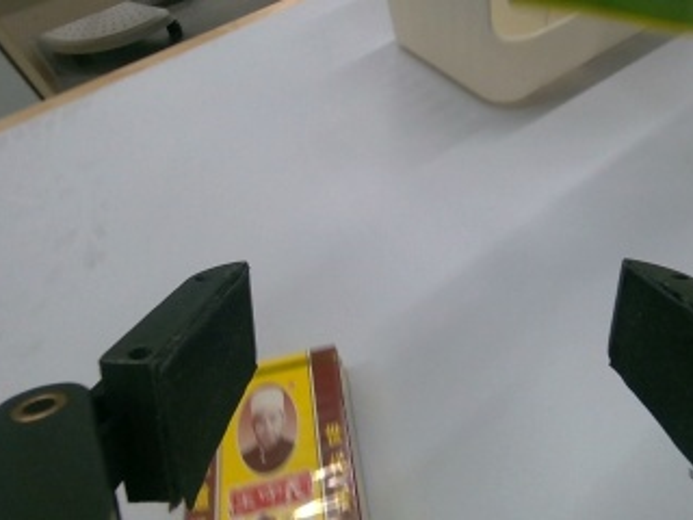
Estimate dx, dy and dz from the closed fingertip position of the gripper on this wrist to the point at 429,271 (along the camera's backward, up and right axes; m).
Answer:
(-0.117, 0.001, 0.022)

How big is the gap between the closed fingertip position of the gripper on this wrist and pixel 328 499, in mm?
87

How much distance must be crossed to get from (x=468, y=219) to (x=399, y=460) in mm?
126

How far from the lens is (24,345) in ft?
0.799

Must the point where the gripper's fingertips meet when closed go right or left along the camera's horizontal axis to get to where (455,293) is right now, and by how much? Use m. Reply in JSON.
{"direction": "right", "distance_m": 0.033}

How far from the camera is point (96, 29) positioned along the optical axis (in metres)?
1.570

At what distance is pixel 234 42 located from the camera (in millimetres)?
400

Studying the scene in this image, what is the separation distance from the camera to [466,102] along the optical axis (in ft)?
0.992

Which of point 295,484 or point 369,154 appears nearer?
point 295,484

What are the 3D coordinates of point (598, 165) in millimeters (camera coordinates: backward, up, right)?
(-251, 53, 141)

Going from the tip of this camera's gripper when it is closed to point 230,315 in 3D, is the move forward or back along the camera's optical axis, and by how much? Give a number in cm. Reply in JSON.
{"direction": "back", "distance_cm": 2.4}

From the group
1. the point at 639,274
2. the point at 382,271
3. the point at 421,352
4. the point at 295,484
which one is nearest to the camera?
the point at 639,274

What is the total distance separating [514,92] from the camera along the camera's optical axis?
0.917 ft

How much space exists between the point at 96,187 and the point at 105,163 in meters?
0.024

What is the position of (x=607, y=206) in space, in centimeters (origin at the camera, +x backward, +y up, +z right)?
(-23.3, 2.8, 13.6)

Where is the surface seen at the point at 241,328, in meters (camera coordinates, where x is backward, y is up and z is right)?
(-0.092, -0.013, -0.020)

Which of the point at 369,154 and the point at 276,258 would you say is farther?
the point at 369,154

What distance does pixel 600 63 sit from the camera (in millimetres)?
305

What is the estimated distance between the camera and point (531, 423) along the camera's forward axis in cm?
17.7

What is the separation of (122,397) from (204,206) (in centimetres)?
22.8

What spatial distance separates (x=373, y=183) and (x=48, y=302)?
7.29 inches

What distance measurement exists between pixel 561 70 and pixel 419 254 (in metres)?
0.163

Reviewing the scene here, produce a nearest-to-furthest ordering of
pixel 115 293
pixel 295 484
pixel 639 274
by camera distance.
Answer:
pixel 639 274 → pixel 295 484 → pixel 115 293

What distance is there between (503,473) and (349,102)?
249 millimetres

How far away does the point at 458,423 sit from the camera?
0.597 ft

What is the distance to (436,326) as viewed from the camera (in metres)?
0.209

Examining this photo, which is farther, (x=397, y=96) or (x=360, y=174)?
(x=397, y=96)
